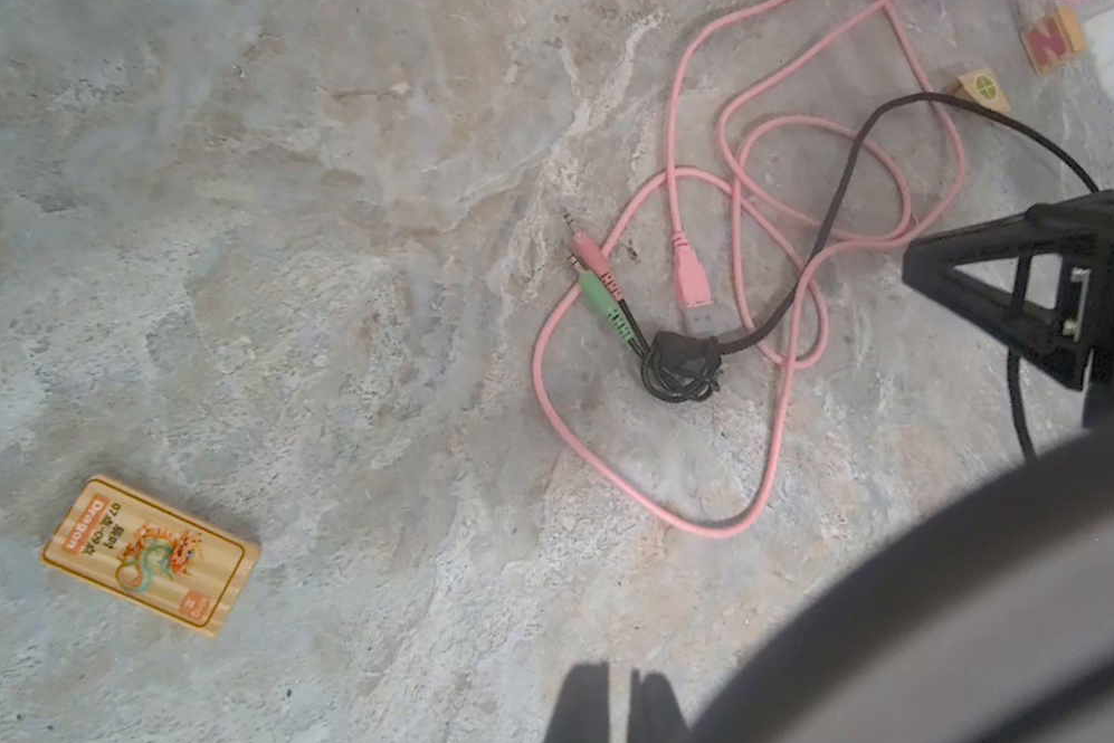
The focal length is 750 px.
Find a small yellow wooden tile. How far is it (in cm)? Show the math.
Pixel: (146, 552)
Edge pixels: (67, 515), (237, 595)
Size in pixels = sqrt((237 - 67)^2 + (595 - 515)^2) = 188 px
True size: about 6.0 cm
Depth = focal length * true size / size in pixels = 750 * 6.0 / 188 = 23.9 cm
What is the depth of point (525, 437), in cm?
32.0
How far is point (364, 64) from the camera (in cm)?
34.2
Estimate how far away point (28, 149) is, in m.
0.29
